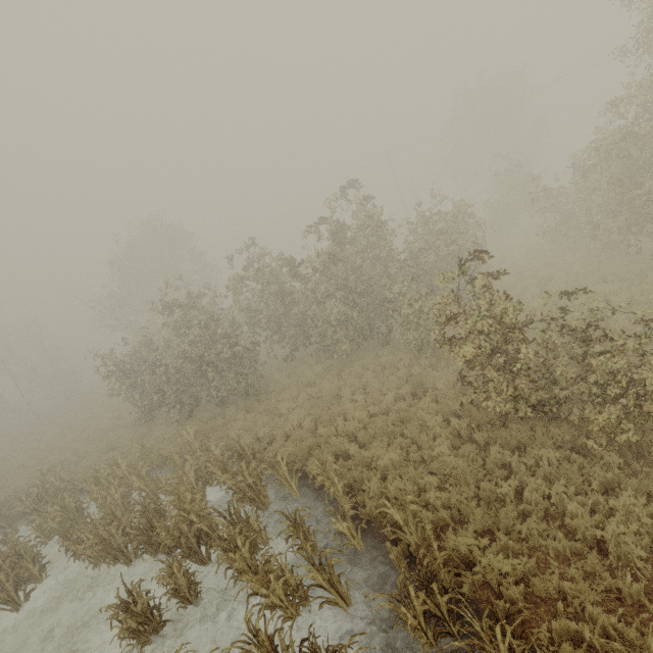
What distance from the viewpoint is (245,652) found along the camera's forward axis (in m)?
5.20

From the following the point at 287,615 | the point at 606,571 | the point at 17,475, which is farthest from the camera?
the point at 17,475

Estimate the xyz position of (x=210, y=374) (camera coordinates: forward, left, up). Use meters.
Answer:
(14.77, 5.24, -2.19)

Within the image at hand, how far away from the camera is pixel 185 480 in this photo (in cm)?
1013

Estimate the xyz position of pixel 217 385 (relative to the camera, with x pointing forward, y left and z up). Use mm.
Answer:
(15547, 5174, -2794)

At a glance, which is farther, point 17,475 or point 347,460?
point 17,475

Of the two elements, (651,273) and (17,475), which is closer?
(651,273)

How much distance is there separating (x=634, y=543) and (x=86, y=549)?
1330 cm

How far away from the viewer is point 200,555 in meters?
8.16

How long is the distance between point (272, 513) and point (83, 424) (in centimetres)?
2335

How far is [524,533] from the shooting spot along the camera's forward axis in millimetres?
5637

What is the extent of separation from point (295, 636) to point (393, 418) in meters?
5.78

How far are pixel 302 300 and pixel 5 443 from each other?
33236 millimetres

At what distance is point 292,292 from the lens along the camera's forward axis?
16.2 metres

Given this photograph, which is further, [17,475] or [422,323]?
[17,475]

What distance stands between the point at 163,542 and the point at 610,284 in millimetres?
16479

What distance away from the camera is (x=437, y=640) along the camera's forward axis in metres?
4.75

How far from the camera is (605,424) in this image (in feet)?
20.7

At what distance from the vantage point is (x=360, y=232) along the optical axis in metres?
15.5

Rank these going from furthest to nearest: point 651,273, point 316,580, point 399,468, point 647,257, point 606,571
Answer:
point 647,257
point 651,273
point 399,468
point 316,580
point 606,571

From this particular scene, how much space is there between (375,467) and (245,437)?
5749 millimetres
